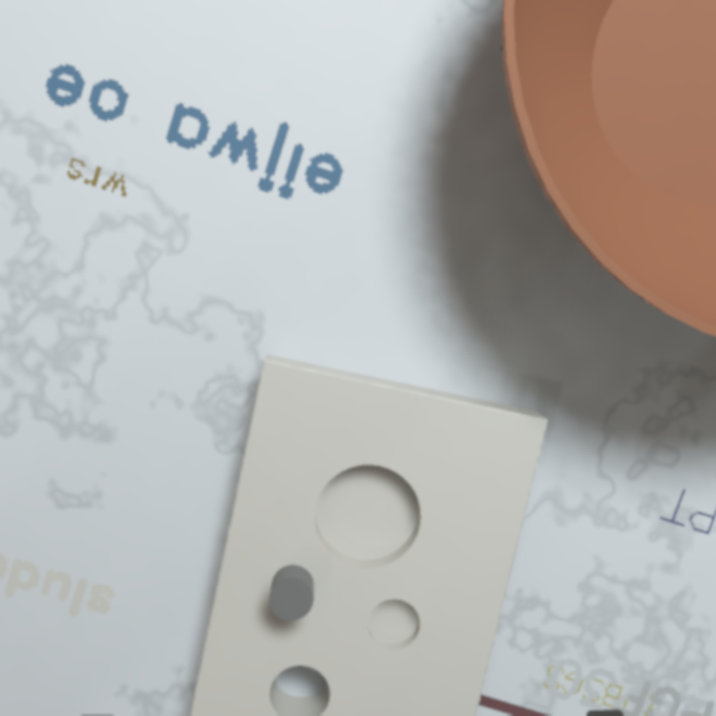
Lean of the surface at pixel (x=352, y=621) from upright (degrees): 90
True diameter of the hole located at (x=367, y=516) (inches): 1.2
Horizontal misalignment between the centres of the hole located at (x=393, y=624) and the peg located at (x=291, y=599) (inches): 1.2
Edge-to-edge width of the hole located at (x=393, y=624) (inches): 0.6
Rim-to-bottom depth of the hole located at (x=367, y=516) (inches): 0.3
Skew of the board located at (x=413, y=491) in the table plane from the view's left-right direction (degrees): 78
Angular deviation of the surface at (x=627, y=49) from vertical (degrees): 90
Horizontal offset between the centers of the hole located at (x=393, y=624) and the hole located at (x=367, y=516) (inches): 1.3
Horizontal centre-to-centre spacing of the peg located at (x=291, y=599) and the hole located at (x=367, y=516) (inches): 1.1
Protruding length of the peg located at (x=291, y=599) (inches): 0.4
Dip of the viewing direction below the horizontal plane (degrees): 83
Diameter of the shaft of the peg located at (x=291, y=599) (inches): 0.5
